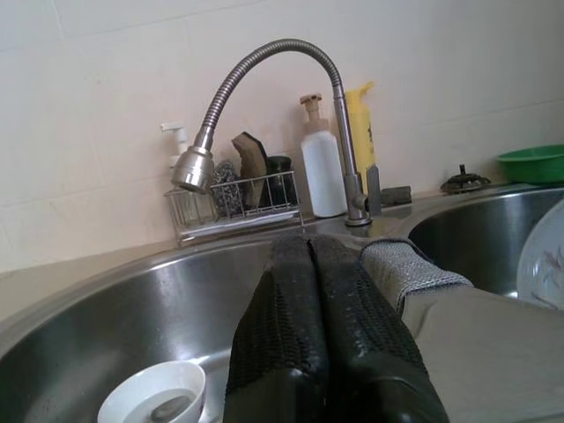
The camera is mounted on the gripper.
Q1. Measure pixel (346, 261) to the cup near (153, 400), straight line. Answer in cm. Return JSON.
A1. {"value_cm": 45.2}

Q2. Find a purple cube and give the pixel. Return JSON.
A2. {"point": null}

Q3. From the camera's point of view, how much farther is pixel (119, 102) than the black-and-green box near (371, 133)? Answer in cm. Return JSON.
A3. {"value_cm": null}

